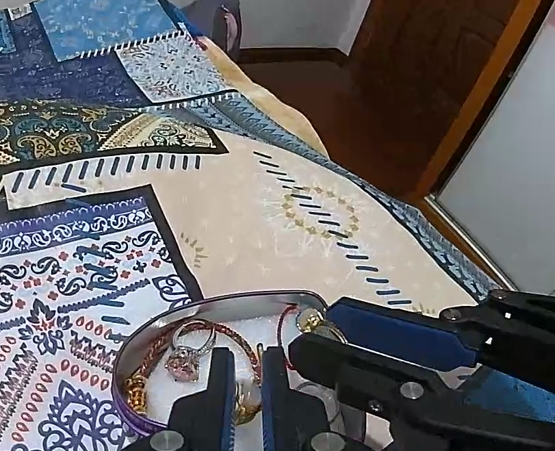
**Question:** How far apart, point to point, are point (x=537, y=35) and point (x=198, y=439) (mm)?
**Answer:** The distance is about 1187 mm.

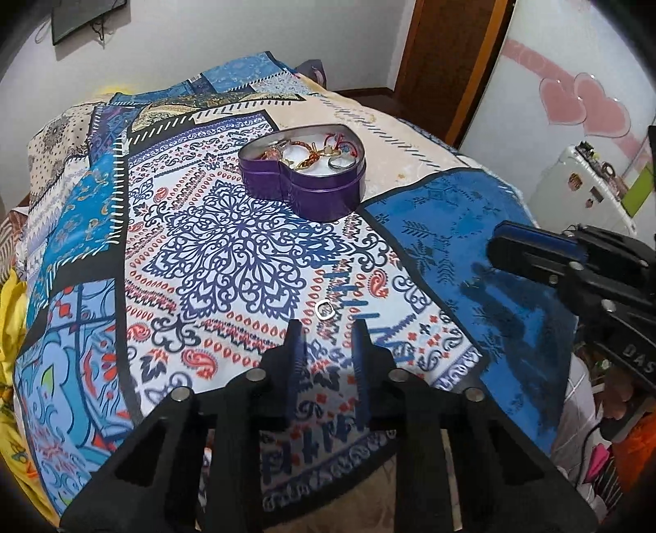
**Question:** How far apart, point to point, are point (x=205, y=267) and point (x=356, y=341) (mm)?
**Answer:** The distance is about 100 mm.

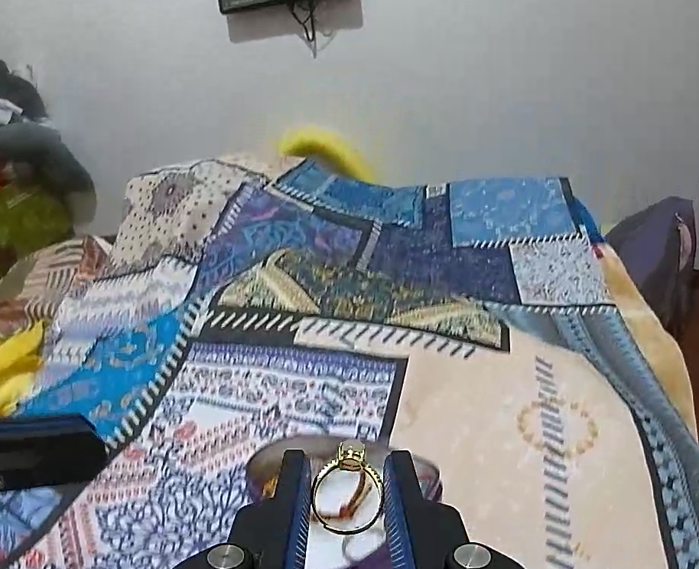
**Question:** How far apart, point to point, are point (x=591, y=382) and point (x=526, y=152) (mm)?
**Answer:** The distance is about 1207 mm.

